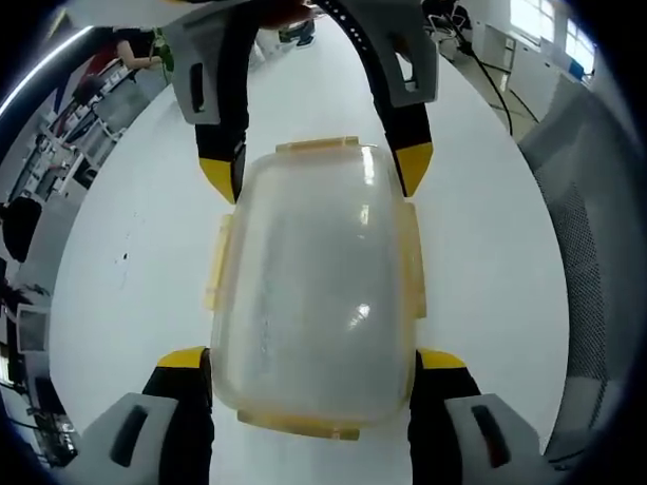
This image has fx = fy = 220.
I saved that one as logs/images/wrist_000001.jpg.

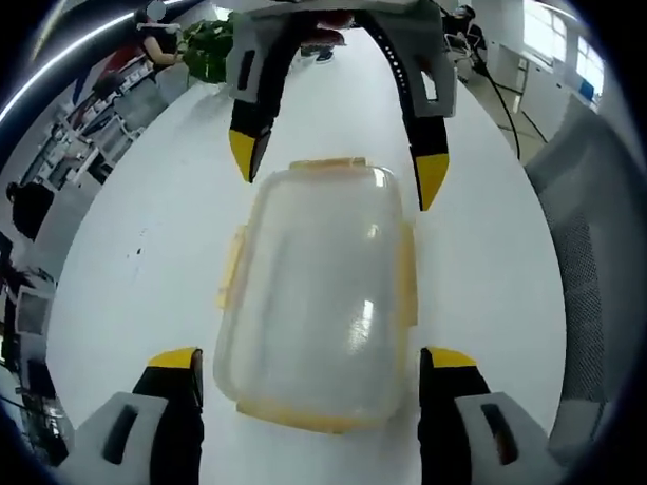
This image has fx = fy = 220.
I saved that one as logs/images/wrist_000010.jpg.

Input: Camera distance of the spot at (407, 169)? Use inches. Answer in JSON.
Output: {"answer_in": 9.3}
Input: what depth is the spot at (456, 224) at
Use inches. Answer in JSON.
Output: {"answer_in": 7.6}
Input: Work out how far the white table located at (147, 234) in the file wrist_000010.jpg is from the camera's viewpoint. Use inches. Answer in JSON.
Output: {"answer_in": 11.7}
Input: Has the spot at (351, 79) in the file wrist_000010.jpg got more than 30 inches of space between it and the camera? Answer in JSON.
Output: {"answer": false}
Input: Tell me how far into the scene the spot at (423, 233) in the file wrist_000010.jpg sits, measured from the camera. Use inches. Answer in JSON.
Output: {"answer_in": 7.7}
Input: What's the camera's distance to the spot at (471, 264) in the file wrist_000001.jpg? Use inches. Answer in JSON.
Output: {"answer_in": 6.2}
